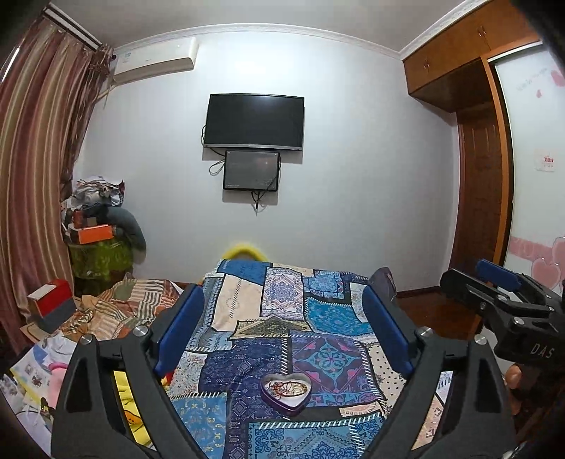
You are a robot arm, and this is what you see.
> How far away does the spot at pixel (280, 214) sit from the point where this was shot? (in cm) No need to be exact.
I'd say 166 cm.
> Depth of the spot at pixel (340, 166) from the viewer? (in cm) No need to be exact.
Roughly 164 cm from the viewpoint.
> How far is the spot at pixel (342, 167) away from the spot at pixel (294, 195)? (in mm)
451 mm or so.
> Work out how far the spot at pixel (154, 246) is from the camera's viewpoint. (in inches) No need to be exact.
It's about 63 in away.
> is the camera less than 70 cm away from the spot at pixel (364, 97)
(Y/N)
N
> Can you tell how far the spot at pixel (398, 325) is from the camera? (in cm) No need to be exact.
Looks like 9 cm.
